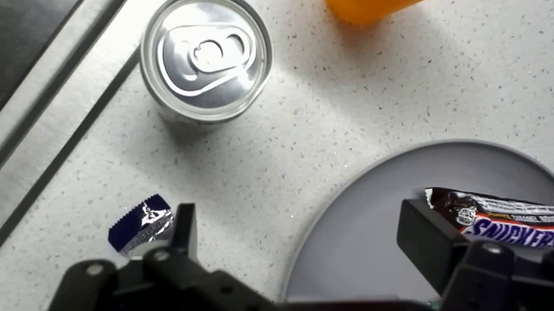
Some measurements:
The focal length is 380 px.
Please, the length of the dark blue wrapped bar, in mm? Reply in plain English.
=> That's around 45 mm.
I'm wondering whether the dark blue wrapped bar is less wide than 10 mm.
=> no
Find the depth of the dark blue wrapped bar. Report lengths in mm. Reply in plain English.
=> Close to 248 mm.
